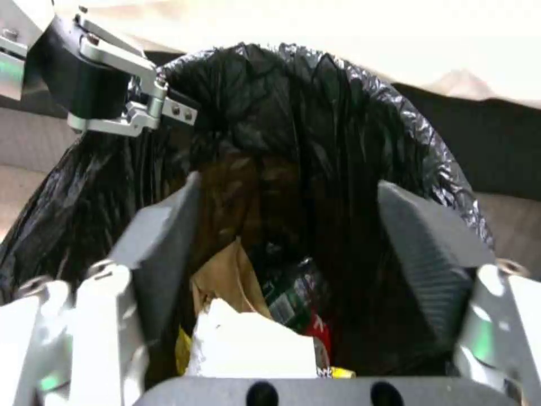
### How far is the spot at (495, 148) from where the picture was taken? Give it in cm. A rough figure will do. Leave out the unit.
45

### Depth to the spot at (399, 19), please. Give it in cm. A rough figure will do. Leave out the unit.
38

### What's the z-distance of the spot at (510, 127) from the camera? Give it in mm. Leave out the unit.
437

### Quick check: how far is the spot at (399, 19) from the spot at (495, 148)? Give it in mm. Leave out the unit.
243

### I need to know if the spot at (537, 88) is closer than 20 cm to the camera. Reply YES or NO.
NO.

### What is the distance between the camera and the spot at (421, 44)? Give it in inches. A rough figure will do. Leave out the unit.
15

